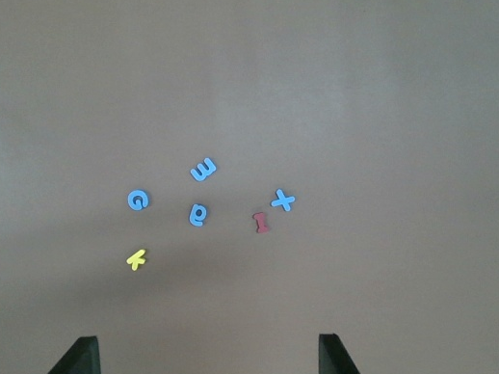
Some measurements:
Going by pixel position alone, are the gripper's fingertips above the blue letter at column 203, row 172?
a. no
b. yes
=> a
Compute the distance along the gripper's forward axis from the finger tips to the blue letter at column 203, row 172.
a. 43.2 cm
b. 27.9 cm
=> a
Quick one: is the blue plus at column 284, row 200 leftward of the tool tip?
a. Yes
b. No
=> b
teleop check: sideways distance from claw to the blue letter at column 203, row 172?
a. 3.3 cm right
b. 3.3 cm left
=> b
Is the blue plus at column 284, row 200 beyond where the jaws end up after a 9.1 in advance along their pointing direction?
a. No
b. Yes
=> b
